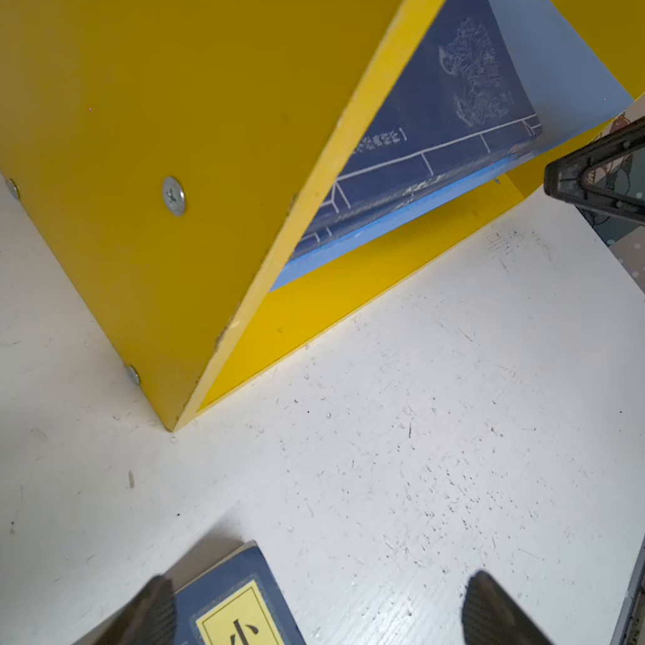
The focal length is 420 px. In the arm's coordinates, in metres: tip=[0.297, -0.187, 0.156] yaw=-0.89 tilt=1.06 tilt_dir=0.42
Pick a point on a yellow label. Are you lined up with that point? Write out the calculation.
Yellow label: pixel (242, 639)
Going straight down, the gripper lands at: (196, 608)
Offset right in the picture ≈ 0.023 m
Offset up in the picture ≈ -0.012 m
Picture right, in the arm's axes = (cos(yaw), sin(yaw)) = (cos(-0.89), sin(-0.89)) = (0.629, -0.777)
Picture up, in the arm's axes = (-sin(yaw), cos(yaw)) = (0.777, 0.629)
Move = offset right * picture right + offset up * picture up = 0.023 * (0.629, -0.777) + (-0.012) * (0.777, 0.629) = (0.005, -0.025) m
Goal = tip + move = (0.297, -0.187) + (0.005, -0.025) = (0.302, -0.212) m
Distance to move = sqrt(0.005^2 + (-0.025)^2) = 0.025 m
Lined up (within 0.02 m)? 0.025 >= 0.02, so no
